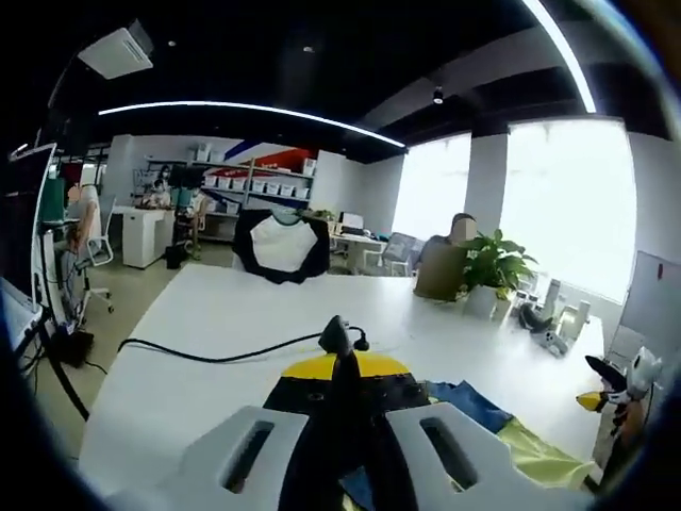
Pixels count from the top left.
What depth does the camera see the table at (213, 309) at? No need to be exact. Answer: 51 cm
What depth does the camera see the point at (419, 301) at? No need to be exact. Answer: 89 cm
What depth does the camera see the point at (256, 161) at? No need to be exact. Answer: 457 cm
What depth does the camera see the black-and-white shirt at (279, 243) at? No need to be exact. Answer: 101 cm
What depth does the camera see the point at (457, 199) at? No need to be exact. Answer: 296 cm
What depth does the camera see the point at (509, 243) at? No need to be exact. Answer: 75 cm
